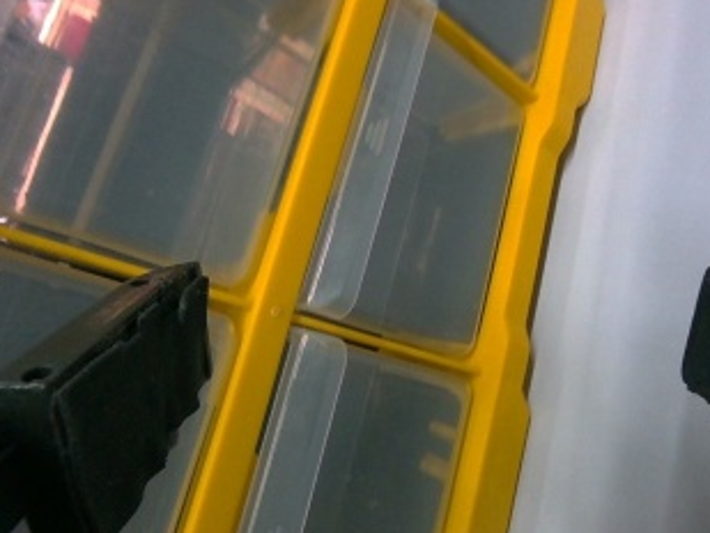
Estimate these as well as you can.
How far is the surface at [53, 437] from where the picture was taken?
A. 60 mm
B. 35 mm
C. 21 mm
Answer:
A
depth of the surface at [297, 334]
A. 38 mm
B. 145 mm
C. 74 mm
D. 285 mm
Answer:
B
how far between the surface at [226, 469] and the surface at [421, 419]
A. 40 mm
B. 70 mm
Answer:
B
Where along the depth axis is the surface at [226, 469], counting from the camera?
A. 136 mm
B. 285 mm
Answer:
A
Judging from the image, how far is the surface at [214, 446] from the surface at [453, 210]?
A. 115 mm
B. 229 mm
Answer:
A
